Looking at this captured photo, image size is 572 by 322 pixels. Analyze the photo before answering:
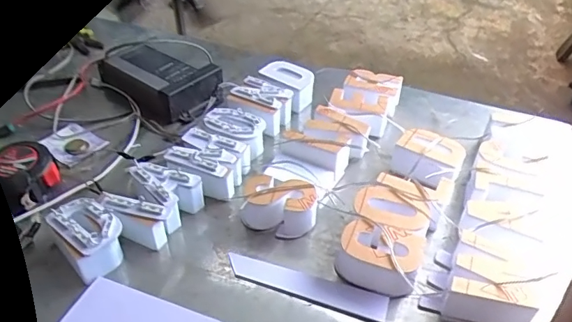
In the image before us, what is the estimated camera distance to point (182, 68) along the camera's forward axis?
0.749 m

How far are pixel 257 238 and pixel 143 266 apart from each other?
0.431ft

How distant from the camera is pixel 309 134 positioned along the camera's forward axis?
2.124ft

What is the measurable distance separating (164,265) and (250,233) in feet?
0.341

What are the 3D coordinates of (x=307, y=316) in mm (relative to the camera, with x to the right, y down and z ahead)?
(22, 159, 500)

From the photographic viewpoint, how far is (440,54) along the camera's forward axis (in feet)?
8.729

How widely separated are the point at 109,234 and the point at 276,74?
0.366 m

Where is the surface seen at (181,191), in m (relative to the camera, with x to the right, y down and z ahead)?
(-0.123, 0.036, 0.572)

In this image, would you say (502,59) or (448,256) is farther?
(502,59)

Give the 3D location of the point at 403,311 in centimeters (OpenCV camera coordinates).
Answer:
(12.1, 15.6, 50.3)

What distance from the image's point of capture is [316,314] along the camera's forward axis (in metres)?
0.500

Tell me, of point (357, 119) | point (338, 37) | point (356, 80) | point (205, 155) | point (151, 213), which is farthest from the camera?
point (338, 37)

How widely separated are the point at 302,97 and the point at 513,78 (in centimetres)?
207.2

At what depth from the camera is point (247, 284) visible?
517 millimetres

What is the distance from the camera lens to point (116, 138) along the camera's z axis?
2.286ft

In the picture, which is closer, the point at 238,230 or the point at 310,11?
the point at 238,230

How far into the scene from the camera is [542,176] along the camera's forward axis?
23.98 inches

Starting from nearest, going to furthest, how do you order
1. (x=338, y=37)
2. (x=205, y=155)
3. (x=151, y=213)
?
(x=151, y=213)
(x=205, y=155)
(x=338, y=37)

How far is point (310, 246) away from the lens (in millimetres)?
565

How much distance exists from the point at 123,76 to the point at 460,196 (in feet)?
1.710

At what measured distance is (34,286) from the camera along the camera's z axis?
0.528m

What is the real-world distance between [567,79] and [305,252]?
2335mm

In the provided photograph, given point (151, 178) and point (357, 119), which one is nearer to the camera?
point (151, 178)
